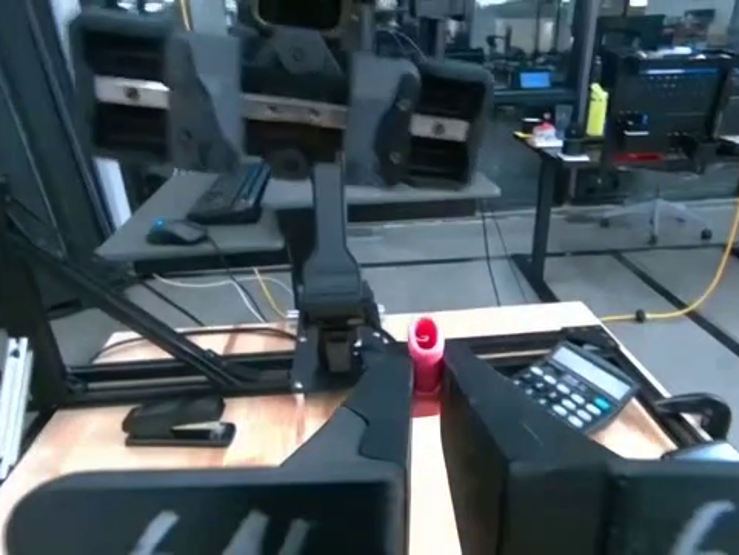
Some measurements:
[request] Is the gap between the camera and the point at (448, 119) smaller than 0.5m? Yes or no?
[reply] Yes.
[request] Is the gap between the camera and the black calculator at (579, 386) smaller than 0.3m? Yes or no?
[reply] No.
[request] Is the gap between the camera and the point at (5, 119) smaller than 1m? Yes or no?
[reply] No.
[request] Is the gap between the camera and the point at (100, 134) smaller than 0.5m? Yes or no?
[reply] Yes.
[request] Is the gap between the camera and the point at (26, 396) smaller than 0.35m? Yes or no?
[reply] No.
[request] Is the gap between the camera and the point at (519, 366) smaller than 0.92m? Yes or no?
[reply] Yes.
